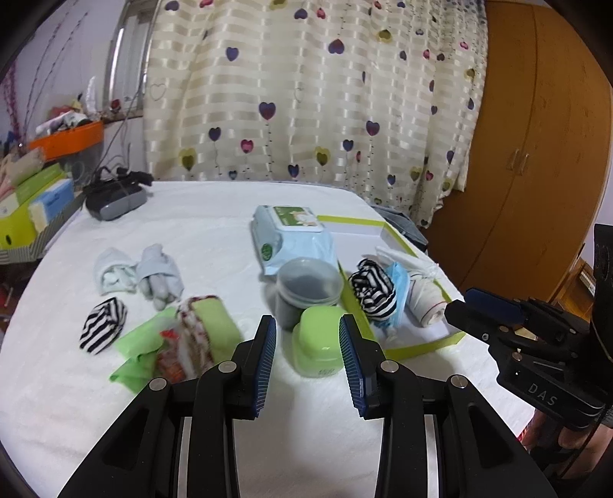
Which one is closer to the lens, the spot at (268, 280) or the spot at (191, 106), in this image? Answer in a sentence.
Between the spot at (268, 280) and the spot at (191, 106), the one closer to the camera is the spot at (268, 280).

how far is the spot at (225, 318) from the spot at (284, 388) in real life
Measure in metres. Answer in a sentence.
The distance separating the spot at (284, 388) and the spot at (225, 318) is roughly 0.088 m.

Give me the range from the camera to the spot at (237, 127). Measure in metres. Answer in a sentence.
The spot at (237, 127) appears at a camera distance of 0.646 m.

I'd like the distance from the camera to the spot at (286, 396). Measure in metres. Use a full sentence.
The camera's distance to the spot at (286, 396) comes out to 0.191 m.

